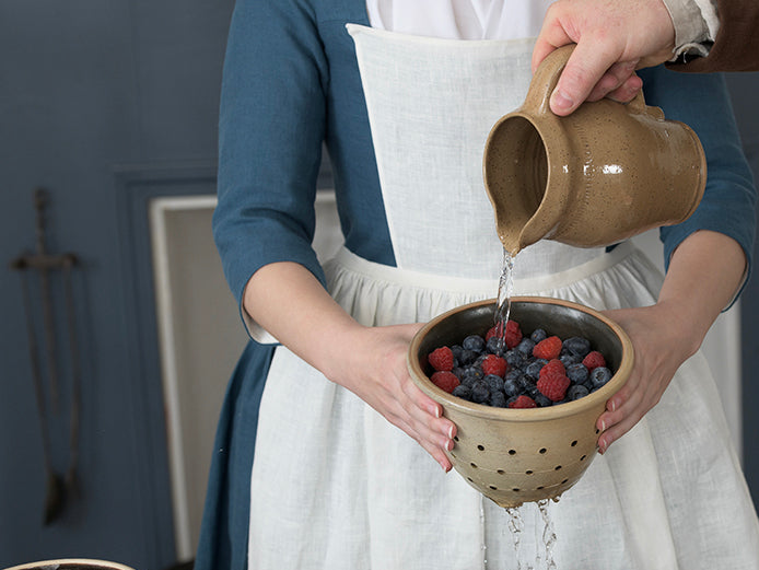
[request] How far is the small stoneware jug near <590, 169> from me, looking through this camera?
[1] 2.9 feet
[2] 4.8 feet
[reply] 2
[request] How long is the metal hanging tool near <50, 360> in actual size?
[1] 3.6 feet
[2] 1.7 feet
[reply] 2
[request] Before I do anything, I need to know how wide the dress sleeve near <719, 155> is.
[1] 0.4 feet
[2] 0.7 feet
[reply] 1
